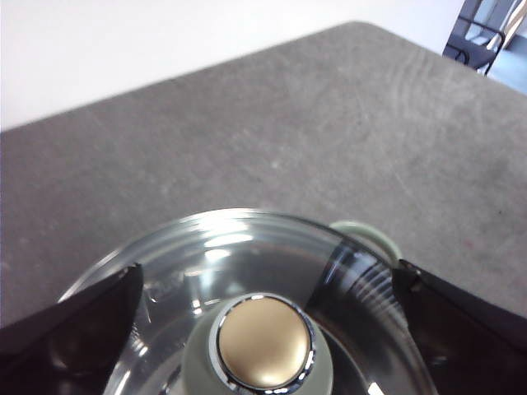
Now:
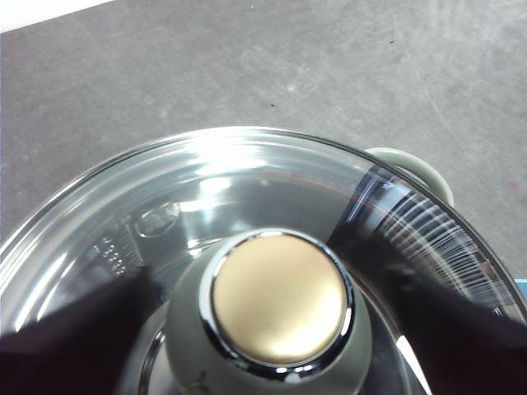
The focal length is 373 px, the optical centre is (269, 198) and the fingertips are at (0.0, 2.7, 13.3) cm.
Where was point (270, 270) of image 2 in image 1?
[258, 324]
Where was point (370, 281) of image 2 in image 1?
[345, 335]
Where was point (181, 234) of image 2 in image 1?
[185, 297]
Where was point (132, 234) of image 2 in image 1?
[144, 300]
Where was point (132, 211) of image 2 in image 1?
[147, 281]
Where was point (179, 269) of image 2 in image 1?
[186, 326]
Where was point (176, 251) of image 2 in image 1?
[181, 311]
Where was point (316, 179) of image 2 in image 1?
[295, 250]
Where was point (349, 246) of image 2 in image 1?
[326, 304]
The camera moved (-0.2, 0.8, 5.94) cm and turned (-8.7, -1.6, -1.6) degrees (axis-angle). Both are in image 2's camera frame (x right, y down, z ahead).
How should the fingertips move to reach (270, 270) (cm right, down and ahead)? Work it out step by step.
In image 1: (258, 324)
Lens distortion: small
With the camera's turn undone = (258, 324) rotated by (8.7, 1.6, 1.6) degrees = (266, 263)
Parallax in y = 263 - 270 = -7 px, too small to triangulate
Depth by eye ≈ 11.5 cm
Right of the camera = (x - centre x) × depth / focal length = (270 - 269) × 11.5 / 373 = 0.0 cm
Down from the camera = (y - centre y) × depth / focal length = (270 - 198) × 11.5 / 373 = 2.2 cm
Offset = (right, down, depth) - fingertips = (0.0, 2.2, 11.5) - (0.0, 2.7, 13.3) = (0.0, -0.5, -1.8) cm
Between the fingers? maybe
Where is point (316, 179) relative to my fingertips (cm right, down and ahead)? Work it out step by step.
In image 1: (295, 250)
Lens distortion: small
With the camera's turn undone = (295, 250) rotated by (8.7, 1.6, 1.6) degrees = (305, 194)
Parallax in y = 194 - 179 = 15 px
Pixels from centre = 194 - 198 = -4 px
Depth = (focal length × move down - pixels from centre × move ahead) / parallax = (373 × 0.8 - (-4) × 5.94) / 15 = (298.4 - (-23.76)) / 15 = 322.16 / 15 = 21.5 cm
Right of the camera = (x - centre x) × depth / focal length = (316 - 269) × 21.5 / 373 = 2.7 cm
Down from the camera = (y - centre y) × depth / focal length = (179 - 198) × 21.5 / 373 = -1.1 cm
Offset = (right, down, depth) - fingertips = (2.7, -1.1, 21.5) - (0.0, 2.7, 13.3) = (2.7, -3.8, 8.2) cm
Between the fingers? no
